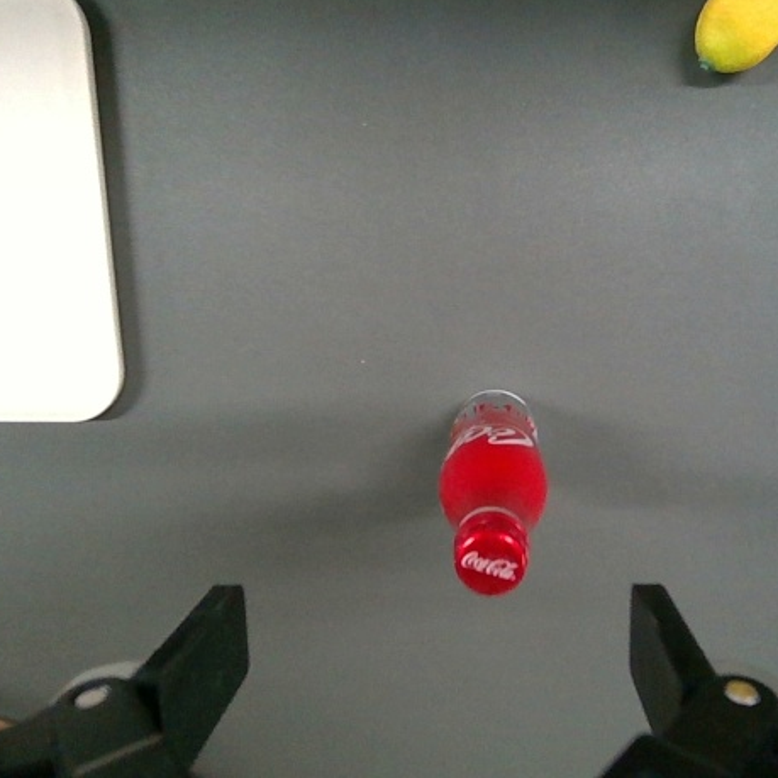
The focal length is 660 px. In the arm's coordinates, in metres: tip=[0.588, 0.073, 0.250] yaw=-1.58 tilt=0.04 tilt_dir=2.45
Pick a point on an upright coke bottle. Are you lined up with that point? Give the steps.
Upright coke bottle: pixel (495, 505)
Where the gripper would land: (462, 423)
Offset right in the image ~ 0.016 m
Offset up in the image ~ -0.013 m
Image right, in the arm's axes = (cos(yaw), sin(yaw)) = (cos(-1.58), sin(-1.58)) = (-0.009, -1.000)
Image up, in the arm's axes = (-sin(yaw), cos(yaw)) = (1.000, -0.009)
Move = offset right * image right + offset up * image up = 0.016 * (-0.009, -1.000) + (-0.013) * (1.000, -0.009) = (-0.013, -0.016) m
Target = tip + move = (0.588, 0.073) + (-0.013, -0.016) = (0.575, 0.057) m
Length of the move = sqrt((-0.013)**2 + (-0.016)**2) = 0.021 m
Lined up (within 0.02 m)? 0.021 >= 0.02, so no
